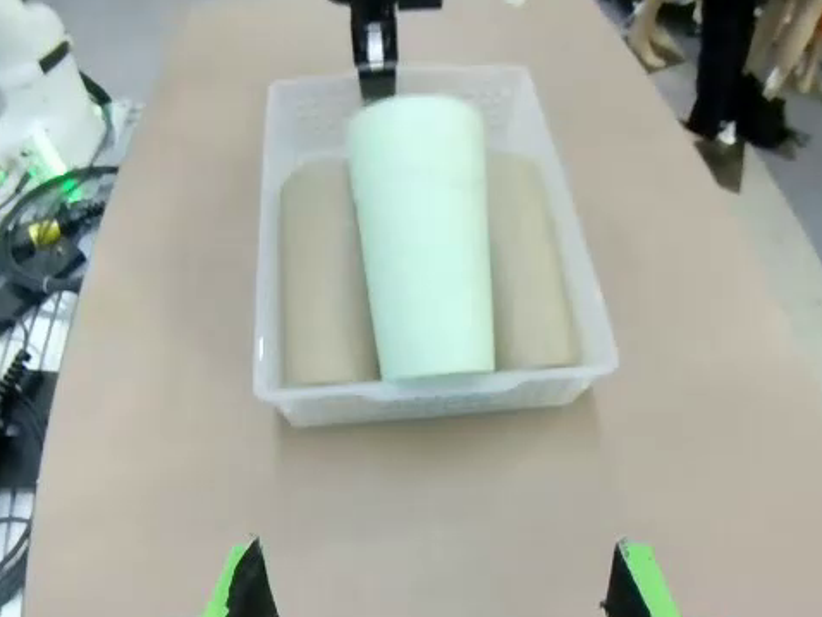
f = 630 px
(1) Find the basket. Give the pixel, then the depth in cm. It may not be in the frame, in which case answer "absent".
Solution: (435,394), 35 centimeters
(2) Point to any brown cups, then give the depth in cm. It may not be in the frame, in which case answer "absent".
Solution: (322,277), 37 centimeters
